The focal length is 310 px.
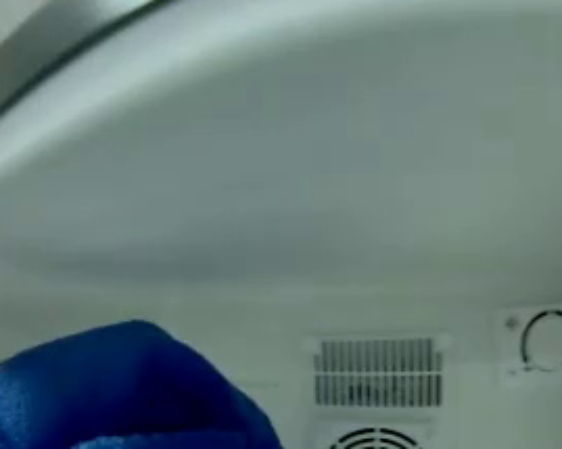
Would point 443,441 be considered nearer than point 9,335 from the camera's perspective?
No

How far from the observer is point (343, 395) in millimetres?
203

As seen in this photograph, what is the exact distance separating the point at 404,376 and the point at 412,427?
0.116 feet

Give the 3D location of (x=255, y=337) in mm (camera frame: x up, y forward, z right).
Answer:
(-85, 229, -18)

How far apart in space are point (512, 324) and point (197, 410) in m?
0.210

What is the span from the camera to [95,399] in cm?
6.9

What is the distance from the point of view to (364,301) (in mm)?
216

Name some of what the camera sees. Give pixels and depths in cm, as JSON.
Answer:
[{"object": "blue cloth", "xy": [141, 412], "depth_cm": 7.3}]

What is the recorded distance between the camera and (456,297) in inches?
7.90

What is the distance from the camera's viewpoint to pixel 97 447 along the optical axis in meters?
0.059

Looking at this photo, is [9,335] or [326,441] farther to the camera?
[326,441]

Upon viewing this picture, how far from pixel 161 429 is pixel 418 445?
0.620 feet

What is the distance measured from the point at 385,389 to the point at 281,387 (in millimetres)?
76

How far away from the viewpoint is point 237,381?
0.224 metres

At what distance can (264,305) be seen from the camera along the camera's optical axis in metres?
0.233

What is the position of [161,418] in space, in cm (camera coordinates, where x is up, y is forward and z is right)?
(-5.5, 7.5, -3.3)

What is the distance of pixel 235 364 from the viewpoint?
22.7 cm
